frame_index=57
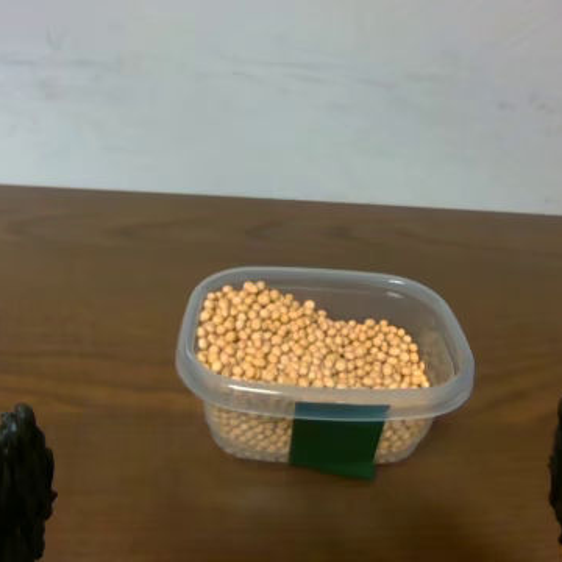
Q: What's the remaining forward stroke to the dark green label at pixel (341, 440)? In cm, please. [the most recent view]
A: Approximately 13.7 centimetres.
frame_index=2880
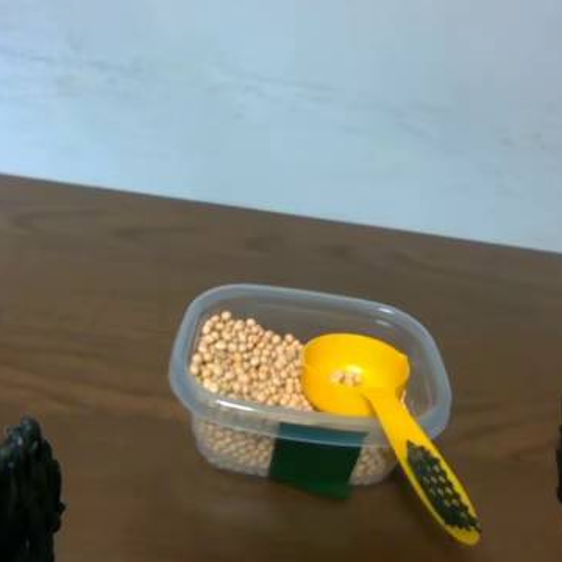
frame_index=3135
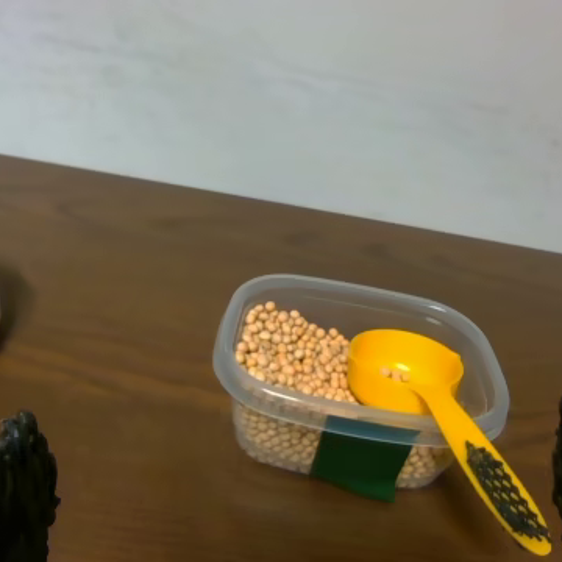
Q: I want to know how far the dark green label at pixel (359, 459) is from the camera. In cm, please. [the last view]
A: Approximately 26.6 centimetres.
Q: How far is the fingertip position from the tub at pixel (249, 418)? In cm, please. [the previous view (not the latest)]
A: Approximately 16.3 centimetres.
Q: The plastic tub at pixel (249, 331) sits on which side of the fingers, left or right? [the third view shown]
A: Left.
